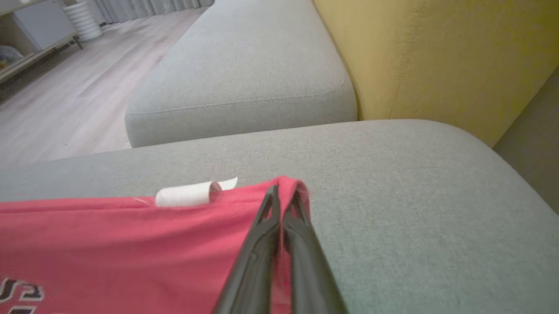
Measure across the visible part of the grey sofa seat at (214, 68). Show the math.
Physical size ≈ 48.6 cm
Endpoints: (147, 77), (337, 54)
Size in the image = √((337 - 147)² + (77 - 54)²) = 191 px
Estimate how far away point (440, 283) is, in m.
0.16
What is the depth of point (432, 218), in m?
0.20
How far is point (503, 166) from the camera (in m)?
0.26
